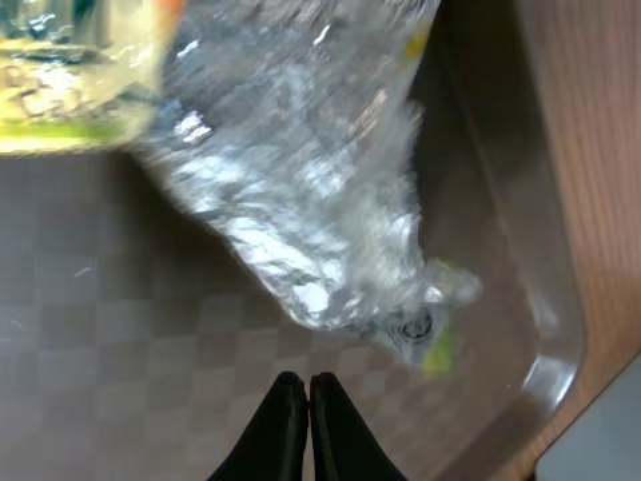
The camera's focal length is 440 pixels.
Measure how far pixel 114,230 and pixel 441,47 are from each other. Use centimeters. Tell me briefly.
Looks like 9.8 cm.

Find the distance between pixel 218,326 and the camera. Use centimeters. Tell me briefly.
That's 12.2 cm.

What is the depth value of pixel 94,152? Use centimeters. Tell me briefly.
Somewhere near 8.9 cm.

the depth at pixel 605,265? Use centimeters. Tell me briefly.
Around 22.2 cm.

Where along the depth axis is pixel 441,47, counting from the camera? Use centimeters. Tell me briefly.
Its depth is about 12.1 cm.

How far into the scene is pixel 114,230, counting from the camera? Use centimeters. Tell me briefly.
About 9.7 cm.

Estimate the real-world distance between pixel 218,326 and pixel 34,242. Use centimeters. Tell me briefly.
About 5.1 cm, straight-line.

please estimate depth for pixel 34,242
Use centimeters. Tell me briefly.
9.0 cm.

